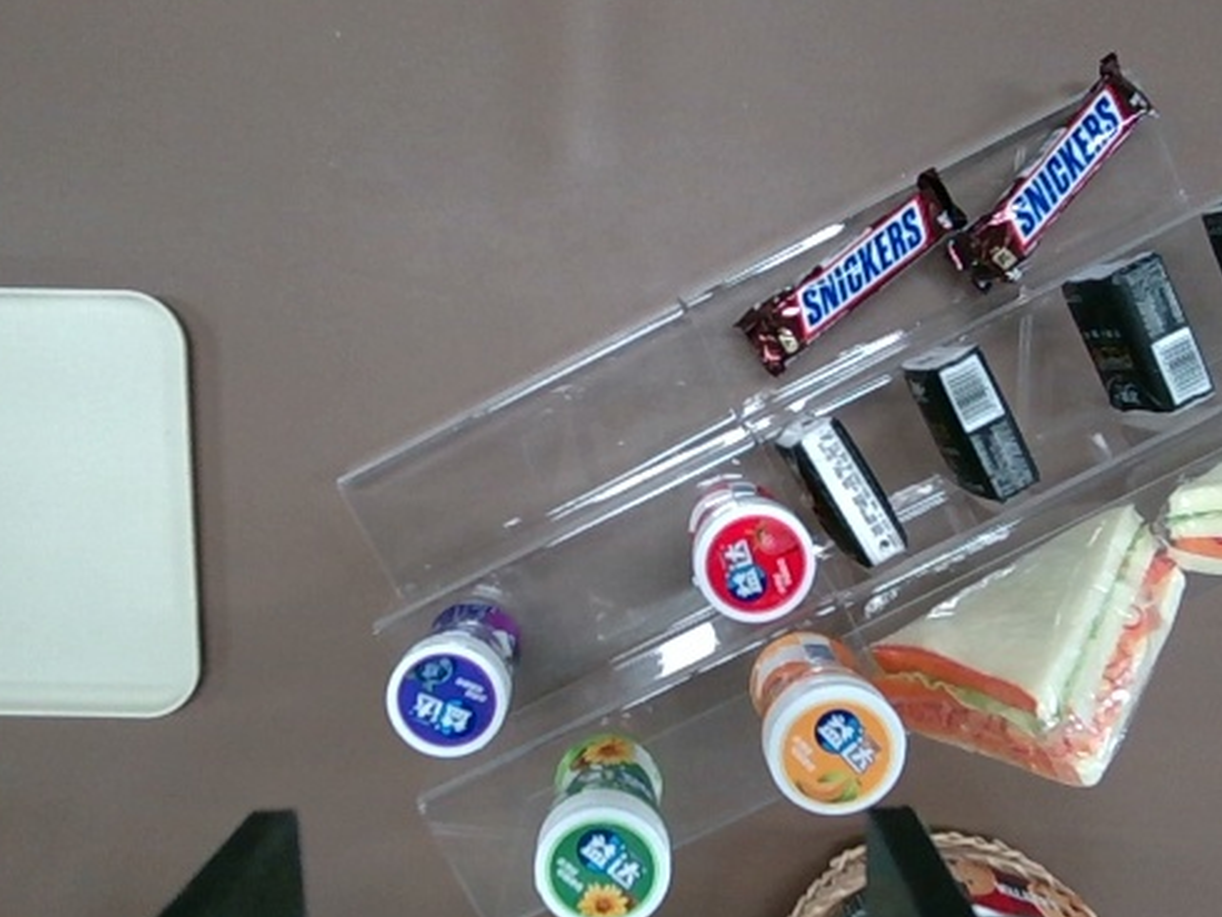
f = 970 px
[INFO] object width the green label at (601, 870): 42 mm.
